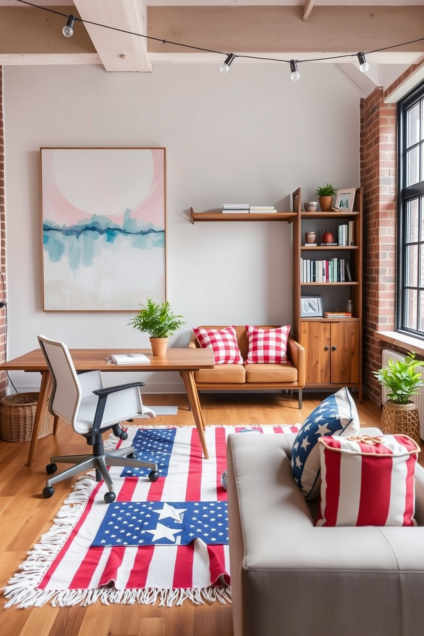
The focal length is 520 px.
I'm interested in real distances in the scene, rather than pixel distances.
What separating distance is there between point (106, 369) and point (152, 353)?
0.59 meters

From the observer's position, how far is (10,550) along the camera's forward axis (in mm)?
2465

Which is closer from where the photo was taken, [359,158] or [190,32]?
[190,32]

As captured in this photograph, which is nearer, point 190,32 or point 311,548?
point 311,548

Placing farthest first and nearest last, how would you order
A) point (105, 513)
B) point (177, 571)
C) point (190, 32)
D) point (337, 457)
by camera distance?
point (190, 32) → point (105, 513) → point (177, 571) → point (337, 457)

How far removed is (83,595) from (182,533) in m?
0.61

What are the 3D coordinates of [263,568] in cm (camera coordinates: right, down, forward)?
(12, 59, 122)

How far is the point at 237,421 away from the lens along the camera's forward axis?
447 centimetres

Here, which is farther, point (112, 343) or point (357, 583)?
point (112, 343)

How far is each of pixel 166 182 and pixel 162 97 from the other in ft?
2.78

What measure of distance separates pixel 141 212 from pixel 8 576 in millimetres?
3710

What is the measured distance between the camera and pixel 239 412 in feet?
15.6

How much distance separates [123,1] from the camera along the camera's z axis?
3267 mm

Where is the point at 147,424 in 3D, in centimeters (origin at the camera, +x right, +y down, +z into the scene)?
(-54, 90, 437)

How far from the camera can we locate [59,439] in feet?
13.5

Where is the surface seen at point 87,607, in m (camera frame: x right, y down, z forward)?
(-0.48, 1.12, 2.01)

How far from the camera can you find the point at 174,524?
2.65 m

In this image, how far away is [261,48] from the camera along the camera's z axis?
3.88 metres

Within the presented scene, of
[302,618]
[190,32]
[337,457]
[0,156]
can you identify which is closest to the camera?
[302,618]

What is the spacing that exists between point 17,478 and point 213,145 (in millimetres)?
3632

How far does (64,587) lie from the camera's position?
7.01ft

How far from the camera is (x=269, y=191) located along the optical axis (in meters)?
5.33

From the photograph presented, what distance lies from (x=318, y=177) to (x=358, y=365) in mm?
1955
